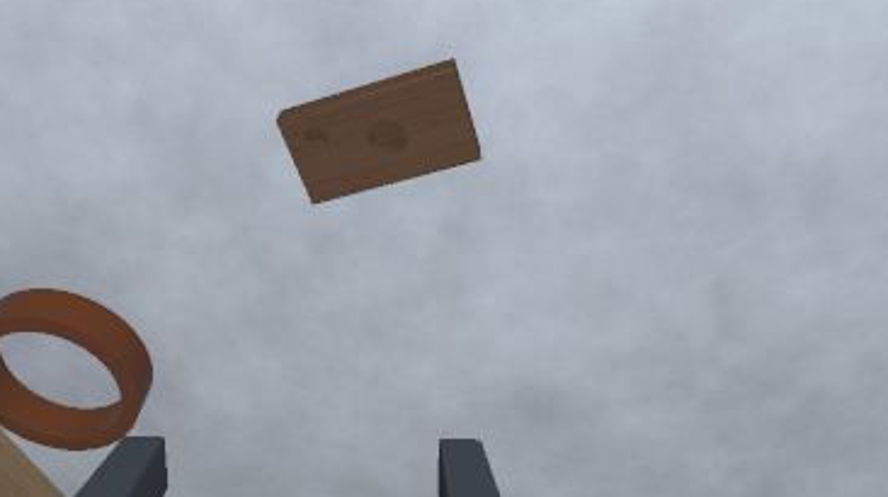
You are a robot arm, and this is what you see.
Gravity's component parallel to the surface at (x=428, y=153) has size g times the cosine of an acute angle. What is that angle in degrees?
90
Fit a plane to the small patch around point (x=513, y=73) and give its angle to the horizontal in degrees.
0
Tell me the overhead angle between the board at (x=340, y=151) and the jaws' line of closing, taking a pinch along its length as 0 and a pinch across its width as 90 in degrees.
19
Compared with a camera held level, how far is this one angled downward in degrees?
57
